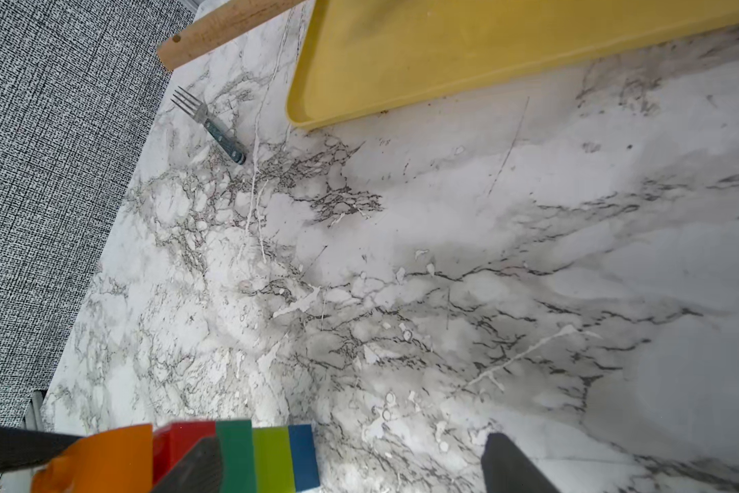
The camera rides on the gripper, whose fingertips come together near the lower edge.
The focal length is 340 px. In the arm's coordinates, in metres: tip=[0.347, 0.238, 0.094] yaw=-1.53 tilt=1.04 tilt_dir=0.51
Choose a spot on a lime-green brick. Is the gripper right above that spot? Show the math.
Lime-green brick: pixel (271, 441)
Where the gripper would land: (463, 448)
Error right in the image ≈ -0.091 m
Error up in the image ≈ 0.001 m
Image right, in the arm's axes = (cos(yaw), sin(yaw)) = (cos(-1.53), sin(-1.53)) = (0.041, -0.999)
Image up, in the arm's axes = (-sin(yaw), cos(yaw)) = (0.999, 0.041)
Move = error right · image right + error up · image up = -0.091 · (0.041, -0.999) + 0.001 · (0.999, 0.041) = (-0.003, 0.091) m
New position = tip + move = (0.347, 0.238) + (-0.003, 0.091) = (0.344, 0.329) m
Length of the move = √((-0.003)² + 0.091²) = 0.091 m
Lined up (within 0.02 m)? 0.091 ≥ 0.02, so no
